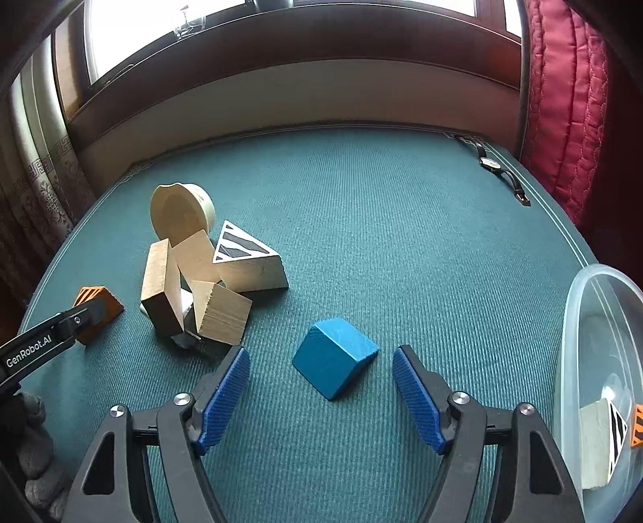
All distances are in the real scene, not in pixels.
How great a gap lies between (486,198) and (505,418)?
0.739 ft

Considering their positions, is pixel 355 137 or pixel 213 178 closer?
pixel 213 178

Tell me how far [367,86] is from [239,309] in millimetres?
410

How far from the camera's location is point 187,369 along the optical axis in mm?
126

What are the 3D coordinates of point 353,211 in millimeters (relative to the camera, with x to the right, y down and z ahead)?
(26, -60, 202)

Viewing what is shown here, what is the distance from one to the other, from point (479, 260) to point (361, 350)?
0.388 feet

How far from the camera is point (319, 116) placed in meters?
0.36

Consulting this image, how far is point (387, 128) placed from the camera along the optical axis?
1.121 feet

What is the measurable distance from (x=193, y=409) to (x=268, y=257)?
0.294ft

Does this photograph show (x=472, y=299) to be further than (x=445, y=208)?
No

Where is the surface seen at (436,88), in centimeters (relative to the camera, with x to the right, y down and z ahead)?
(19.8, -33.9, 30.0)

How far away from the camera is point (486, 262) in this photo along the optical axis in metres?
0.16

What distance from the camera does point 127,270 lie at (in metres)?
0.19

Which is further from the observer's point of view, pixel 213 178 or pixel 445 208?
pixel 213 178

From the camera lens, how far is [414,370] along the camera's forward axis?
9.1cm

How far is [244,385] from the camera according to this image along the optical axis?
0.11 metres

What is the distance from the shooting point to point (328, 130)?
34.2 centimetres

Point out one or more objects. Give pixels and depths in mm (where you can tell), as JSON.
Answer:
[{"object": "green woven table cover", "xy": [382, 225], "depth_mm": 187}, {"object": "red quilted curtain", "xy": [563, 101]}, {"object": "black-strapped wristwatch", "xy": [496, 169], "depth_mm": 239}, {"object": "blue block", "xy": [335, 358], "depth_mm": 111}]
